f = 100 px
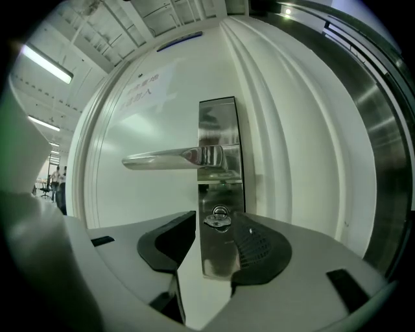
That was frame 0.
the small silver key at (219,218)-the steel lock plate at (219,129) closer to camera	the small silver key
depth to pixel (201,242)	0.117 m
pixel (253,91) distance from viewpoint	0.123 m
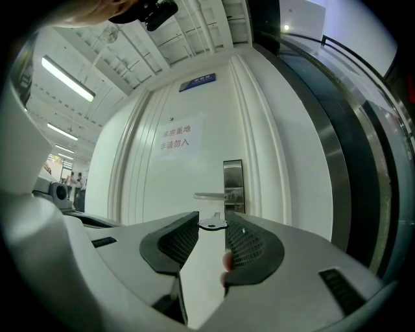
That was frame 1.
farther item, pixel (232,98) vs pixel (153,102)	pixel (153,102)
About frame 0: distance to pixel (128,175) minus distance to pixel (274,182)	0.096 m
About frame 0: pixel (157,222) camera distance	0.063 m
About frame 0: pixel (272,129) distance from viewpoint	0.102 m
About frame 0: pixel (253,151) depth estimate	0.122 m
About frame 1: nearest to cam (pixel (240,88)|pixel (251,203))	pixel (251,203)
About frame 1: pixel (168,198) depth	0.403 m
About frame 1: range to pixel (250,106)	0.356 m
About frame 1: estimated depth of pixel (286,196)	0.220 m
